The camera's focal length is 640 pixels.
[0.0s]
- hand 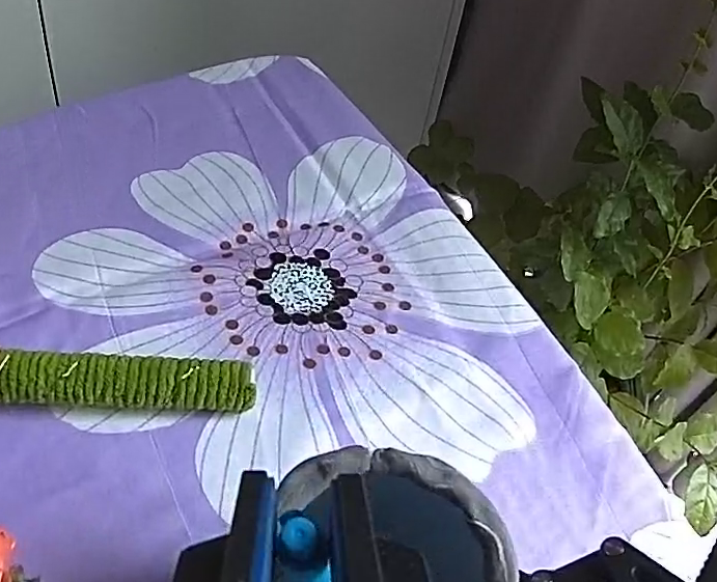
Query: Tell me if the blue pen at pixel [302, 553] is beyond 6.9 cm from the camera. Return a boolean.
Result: true
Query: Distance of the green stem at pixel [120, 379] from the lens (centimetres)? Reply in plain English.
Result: Roughly 24.9 cm.
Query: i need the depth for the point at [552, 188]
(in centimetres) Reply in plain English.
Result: 85.6 cm, roughly.
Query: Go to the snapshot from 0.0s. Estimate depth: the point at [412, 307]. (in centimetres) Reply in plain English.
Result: Its depth is about 32.5 cm.
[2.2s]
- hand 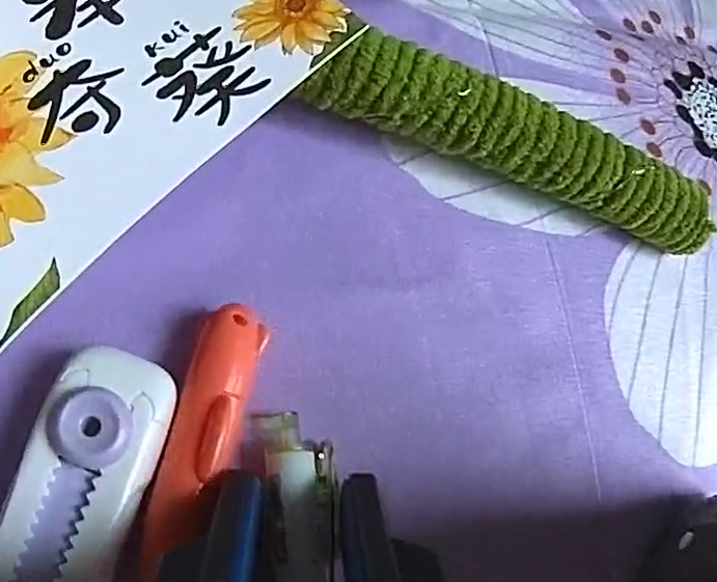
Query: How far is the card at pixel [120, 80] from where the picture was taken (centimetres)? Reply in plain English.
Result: Roughly 12.1 cm.
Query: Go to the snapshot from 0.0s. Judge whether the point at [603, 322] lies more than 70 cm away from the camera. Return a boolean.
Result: false
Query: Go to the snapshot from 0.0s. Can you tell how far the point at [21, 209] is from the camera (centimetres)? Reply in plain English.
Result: 32.8 cm, roughly.
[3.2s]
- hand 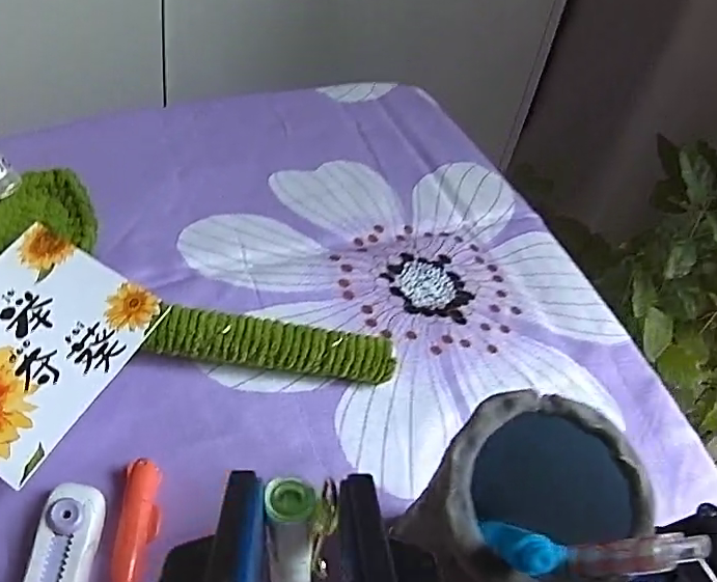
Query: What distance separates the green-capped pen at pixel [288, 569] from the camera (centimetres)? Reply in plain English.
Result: Approximately 11.6 cm.
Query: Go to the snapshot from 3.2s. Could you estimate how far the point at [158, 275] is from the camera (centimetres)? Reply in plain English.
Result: Around 32.8 cm.
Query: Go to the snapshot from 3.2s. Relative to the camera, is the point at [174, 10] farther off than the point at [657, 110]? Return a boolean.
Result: false
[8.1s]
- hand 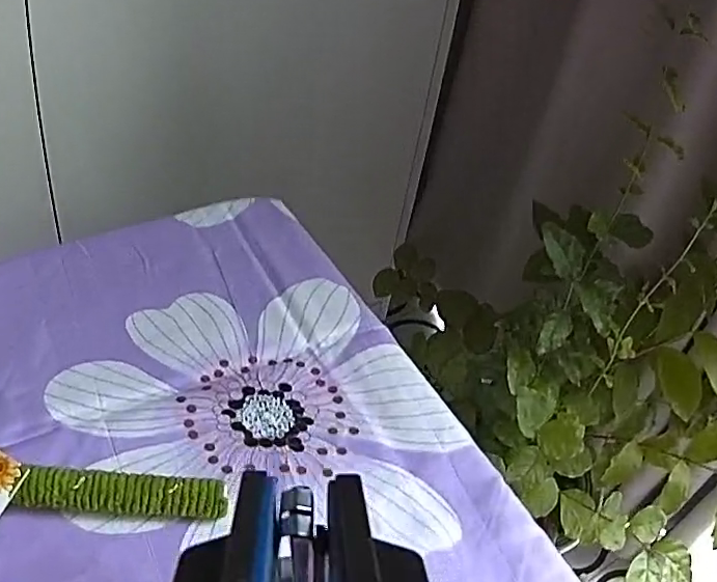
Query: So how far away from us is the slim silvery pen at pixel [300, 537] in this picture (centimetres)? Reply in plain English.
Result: Roughly 11.4 cm.
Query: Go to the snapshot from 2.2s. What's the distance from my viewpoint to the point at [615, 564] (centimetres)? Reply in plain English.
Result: Somewhere near 13.4 cm.
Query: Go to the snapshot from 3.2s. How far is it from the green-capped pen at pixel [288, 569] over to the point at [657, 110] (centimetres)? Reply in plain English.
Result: Roughly 82.3 cm.
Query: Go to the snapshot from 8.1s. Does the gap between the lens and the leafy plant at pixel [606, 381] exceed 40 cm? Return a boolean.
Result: true
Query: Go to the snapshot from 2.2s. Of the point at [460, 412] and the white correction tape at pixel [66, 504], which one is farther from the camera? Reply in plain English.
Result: The point at [460, 412] is further away.
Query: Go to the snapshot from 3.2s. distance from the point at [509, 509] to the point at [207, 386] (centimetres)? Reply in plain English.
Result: It comes to 15.1 cm.
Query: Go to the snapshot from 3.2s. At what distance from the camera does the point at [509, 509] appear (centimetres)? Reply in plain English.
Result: Roughly 20.9 cm from the viewpoint.
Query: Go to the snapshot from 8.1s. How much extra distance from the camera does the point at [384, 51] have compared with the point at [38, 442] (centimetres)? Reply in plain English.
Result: By about 44.5 cm.
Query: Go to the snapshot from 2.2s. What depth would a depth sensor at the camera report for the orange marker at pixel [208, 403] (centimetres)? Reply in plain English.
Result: Roughly 11.8 cm from the viewpoint.
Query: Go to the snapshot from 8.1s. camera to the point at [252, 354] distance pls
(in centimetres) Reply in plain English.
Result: I'd estimate 41.2 cm.
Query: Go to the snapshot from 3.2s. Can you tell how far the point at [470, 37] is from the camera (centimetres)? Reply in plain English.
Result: Its depth is about 77.4 cm.
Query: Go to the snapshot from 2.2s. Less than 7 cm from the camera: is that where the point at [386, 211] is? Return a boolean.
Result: false
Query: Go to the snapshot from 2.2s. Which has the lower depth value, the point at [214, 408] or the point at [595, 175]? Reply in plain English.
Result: Looks like the point at [214, 408].
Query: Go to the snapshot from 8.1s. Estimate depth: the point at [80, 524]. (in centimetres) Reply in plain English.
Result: The point at [80, 524] sits about 30.3 cm away.
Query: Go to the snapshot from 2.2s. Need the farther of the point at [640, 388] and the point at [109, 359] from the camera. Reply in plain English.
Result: I'd go with the point at [640, 388].
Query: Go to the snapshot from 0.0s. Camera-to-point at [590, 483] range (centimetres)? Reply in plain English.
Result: 27.4 cm or so.
